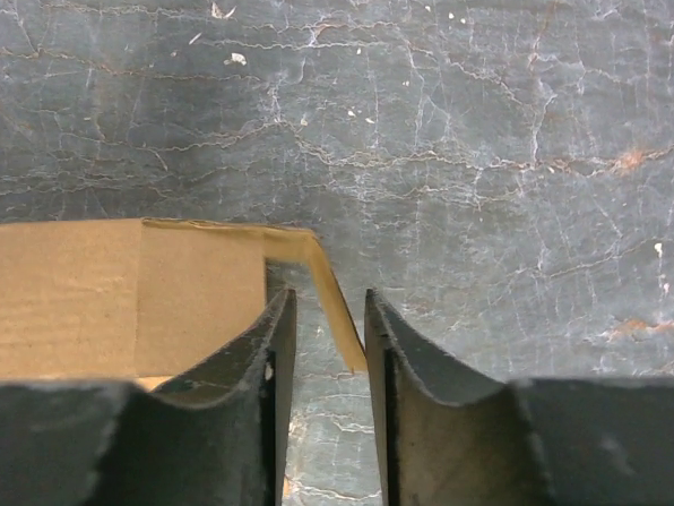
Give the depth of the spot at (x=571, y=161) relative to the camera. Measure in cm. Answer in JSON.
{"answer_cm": 25.3}
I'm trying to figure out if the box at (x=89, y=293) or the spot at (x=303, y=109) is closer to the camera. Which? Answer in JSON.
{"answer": "box at (x=89, y=293)"}
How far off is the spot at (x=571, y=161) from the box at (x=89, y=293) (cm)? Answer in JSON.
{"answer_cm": 25.1}
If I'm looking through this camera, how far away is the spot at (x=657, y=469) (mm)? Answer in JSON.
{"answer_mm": 30}
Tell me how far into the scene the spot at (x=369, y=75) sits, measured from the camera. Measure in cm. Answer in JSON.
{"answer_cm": 23.4}
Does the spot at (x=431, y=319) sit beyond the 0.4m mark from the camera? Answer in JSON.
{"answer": false}
